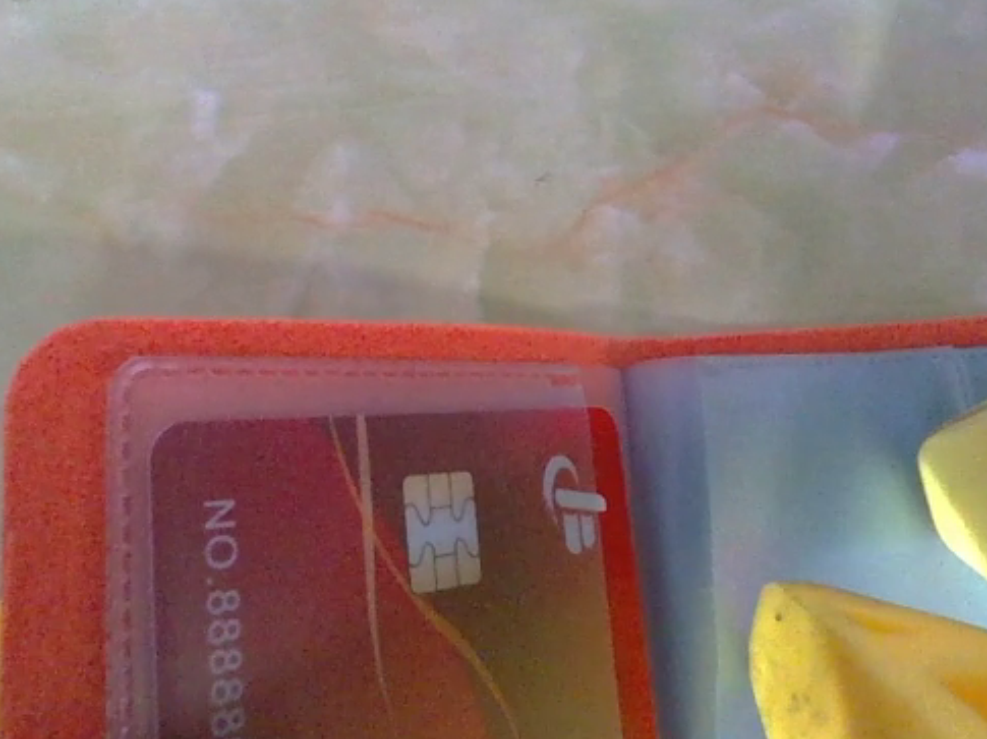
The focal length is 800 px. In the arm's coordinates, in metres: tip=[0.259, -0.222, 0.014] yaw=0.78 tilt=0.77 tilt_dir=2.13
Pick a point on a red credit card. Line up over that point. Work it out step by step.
Red credit card: at (383, 623)
Spot straight below the gripper: (436, 573)
Gap right in the picture ≈ -0.009 m
Gap up in the picture ≈ -0.002 m
Picture right, in the arm's axes = (cos(yaw), sin(yaw)) = (cos(0.78), sin(0.78)) = (0.711, 0.703)
Picture up, in the arm's axes = (-sin(yaw), cos(yaw)) = (-0.703, 0.711)
Move = gap right × picture right + gap up × picture up = -0.009 × (0.711, 0.703) + (-0.002) × (-0.703, 0.711) = (-0.005, -0.008) m
Target = tip + move = (0.259, -0.222) + (-0.005, -0.008) = (0.254, -0.230) m
Length of the move = √((-0.005)² + (-0.008)²) = 0.009 m
Lined up already (within 0.02 m)? 0.009 < 0.02, so yes
